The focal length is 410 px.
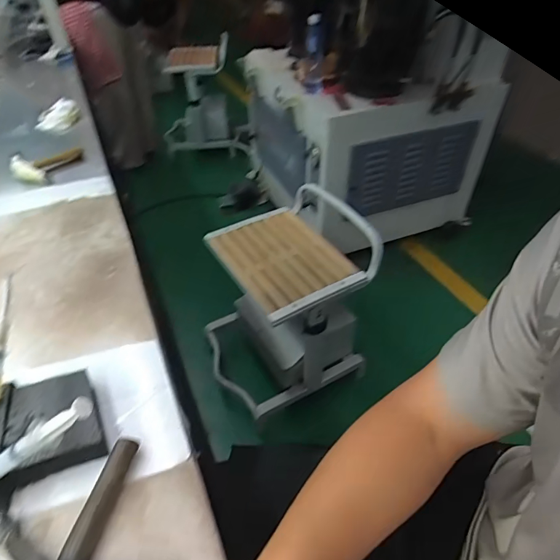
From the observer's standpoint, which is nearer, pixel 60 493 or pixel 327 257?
pixel 60 493

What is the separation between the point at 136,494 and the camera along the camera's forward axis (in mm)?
390

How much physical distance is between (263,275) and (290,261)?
8.2 cm

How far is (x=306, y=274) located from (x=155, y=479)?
69.2 centimetres

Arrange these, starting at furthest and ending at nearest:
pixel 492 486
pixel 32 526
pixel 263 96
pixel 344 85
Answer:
pixel 263 96 → pixel 344 85 → pixel 492 486 → pixel 32 526

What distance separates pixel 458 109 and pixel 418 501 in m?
1.453

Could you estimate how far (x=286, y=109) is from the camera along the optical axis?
1386 mm

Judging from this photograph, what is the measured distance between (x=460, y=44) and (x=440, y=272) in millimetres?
849

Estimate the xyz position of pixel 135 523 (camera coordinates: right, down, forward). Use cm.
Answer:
(-13.1, 22.1, 37.0)

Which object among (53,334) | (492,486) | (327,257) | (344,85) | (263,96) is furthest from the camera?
(263,96)

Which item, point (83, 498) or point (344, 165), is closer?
point (83, 498)

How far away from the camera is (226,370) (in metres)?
1.268

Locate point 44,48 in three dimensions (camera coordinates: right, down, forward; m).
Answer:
(-1.079, -1.059, 1.864)

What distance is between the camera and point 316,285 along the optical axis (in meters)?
1.015

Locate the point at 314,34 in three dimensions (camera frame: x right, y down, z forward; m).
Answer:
(0.111, -0.782, 1.298)

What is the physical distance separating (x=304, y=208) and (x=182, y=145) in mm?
1176

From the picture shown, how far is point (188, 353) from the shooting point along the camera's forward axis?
1373mm

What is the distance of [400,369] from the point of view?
1.618 m

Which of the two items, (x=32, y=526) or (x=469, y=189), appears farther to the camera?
(x=469, y=189)

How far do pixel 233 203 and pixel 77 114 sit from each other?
96.9cm

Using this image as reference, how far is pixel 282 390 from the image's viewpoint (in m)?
1.180

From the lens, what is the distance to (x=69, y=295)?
1.912ft

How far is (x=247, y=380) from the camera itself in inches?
47.63
